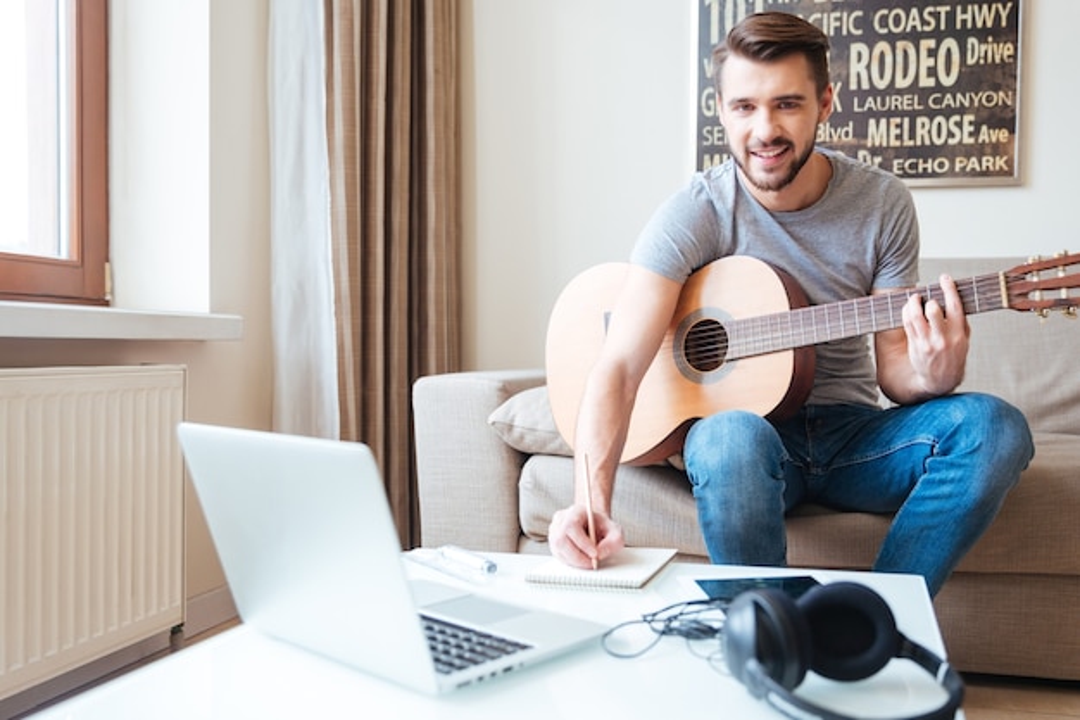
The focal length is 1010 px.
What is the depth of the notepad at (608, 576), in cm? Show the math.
Opposite edges: (530, 569), (663, 569)
True span across the view ≈ 13.8 cm
Span in pixels = 663 − 530 = 133 px
Depth = focal length × true span / span in pixels = 1010 × 13.8 / 133 = 104.8 cm
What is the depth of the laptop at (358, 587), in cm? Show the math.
Opposite edges: (182, 423), (512, 671)
True span across the view ≈ 31.3 cm
Span in pixels = √((512 − 182)² + (671 − 423)²) = 413 px
Depth = focal length × true span / span in pixels = 1010 × 31.3 / 413 = 76.5 cm
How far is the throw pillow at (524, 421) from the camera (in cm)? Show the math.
Opposite edges: (541, 385), (568, 457)
True span across the view ≈ 14.4 cm
Span in pixels = √((568 − 541)² + (457 − 385)²) = 77 px
Depth = focal length × true span / span in pixels = 1010 × 14.4 / 77 = 188.9 cm
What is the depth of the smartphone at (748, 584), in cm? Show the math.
Opposite edges: (699, 587), (819, 583)
True span across the view ≈ 12.0 cm
Span in pixels = √((819 − 699)² + (587 − 583)²) = 120 px
Depth = focal length × true span / span in pixels = 1010 × 12.0 / 120 = 101.0 cm
